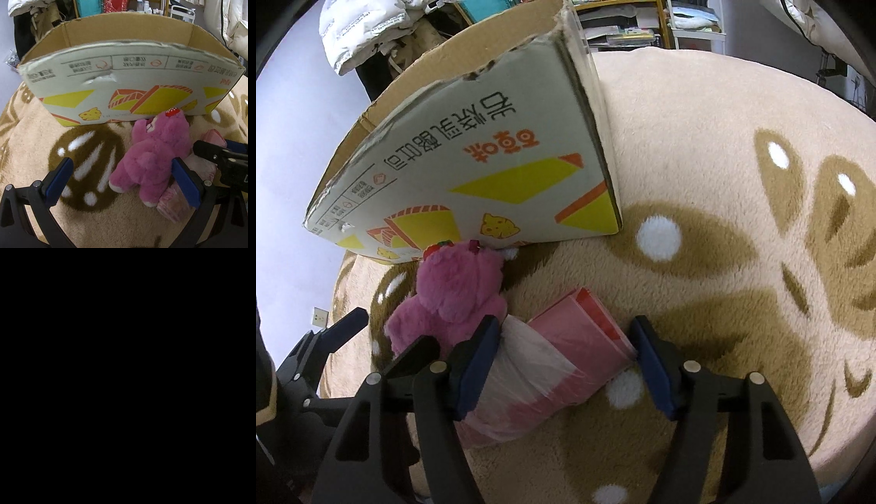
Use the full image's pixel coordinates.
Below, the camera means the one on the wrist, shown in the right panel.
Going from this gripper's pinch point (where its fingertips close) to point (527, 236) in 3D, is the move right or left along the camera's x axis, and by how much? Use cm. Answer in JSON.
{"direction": "left", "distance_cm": 2.3}

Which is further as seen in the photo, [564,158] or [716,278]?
[716,278]

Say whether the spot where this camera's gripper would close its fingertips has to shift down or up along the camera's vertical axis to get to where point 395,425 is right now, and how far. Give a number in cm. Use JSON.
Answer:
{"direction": "down", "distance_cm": 2.5}

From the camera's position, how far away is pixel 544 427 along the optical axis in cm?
11.1

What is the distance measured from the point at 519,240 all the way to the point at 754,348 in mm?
148

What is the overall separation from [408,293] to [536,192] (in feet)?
0.554

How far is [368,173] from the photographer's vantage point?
70 mm

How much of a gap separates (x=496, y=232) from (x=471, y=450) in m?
0.151

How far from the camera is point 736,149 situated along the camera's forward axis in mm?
127

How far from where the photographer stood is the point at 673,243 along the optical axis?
12.3 cm

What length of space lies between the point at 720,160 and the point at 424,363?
223 millimetres

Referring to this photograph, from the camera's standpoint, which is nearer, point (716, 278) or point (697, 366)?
point (697, 366)

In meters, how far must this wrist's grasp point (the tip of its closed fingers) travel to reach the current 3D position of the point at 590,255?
0.041

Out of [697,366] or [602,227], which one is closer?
[697,366]

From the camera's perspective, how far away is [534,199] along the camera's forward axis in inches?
4.01

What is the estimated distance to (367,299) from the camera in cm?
20.7

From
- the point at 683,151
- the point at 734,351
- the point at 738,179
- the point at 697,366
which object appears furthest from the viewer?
the point at 683,151

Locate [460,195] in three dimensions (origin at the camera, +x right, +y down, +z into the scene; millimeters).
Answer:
(-46, -27, 96)

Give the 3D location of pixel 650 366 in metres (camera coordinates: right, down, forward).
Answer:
(0.034, 0.045, 0.086)

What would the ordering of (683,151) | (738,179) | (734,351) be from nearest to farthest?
(734,351)
(738,179)
(683,151)

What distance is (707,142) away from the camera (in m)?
0.137

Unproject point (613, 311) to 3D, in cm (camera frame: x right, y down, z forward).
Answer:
(2.5, 2.9, 12.2)

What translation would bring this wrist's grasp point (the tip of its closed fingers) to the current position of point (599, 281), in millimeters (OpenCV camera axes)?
(18, -23, 2)

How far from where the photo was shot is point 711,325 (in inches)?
4.02

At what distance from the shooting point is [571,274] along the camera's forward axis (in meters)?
0.138

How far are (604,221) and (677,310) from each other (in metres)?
0.060

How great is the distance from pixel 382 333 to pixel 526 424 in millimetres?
181
